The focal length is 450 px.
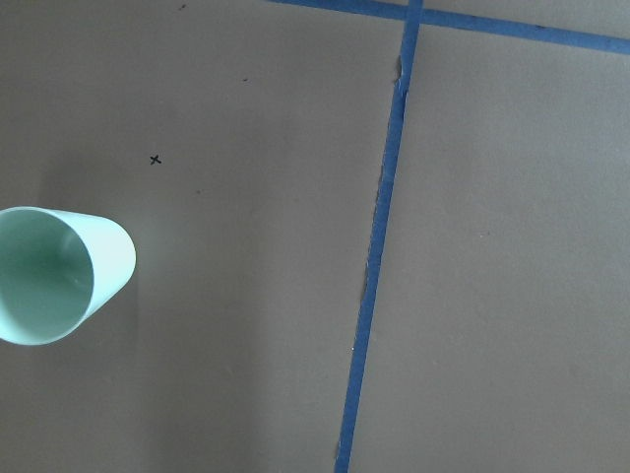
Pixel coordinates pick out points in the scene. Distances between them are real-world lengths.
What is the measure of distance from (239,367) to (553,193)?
0.26 meters

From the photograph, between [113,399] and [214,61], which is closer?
[214,61]

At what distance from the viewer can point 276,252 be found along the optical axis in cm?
32.7

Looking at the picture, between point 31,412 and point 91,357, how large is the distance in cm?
6.3

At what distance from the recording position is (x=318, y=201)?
0.32 metres

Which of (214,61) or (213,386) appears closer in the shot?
(214,61)

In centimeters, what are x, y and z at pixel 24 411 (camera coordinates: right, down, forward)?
(-21.7, 13.1, 33.7)

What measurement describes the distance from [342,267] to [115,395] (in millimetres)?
192

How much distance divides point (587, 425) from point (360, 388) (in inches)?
6.80

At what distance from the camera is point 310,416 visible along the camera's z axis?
13.33 inches

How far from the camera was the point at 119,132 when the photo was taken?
0.32 metres

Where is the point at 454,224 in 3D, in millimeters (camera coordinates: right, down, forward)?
(99, -8, 326)

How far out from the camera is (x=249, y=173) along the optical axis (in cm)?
32.2

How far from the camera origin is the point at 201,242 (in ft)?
1.07

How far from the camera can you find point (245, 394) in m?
0.34

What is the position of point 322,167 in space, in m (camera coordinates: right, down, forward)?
(0.004, -0.048, 0.322)

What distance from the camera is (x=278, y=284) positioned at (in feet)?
1.08

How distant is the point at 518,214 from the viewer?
32.5 cm

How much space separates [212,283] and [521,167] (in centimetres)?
23.6

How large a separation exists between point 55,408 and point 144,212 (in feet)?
0.53
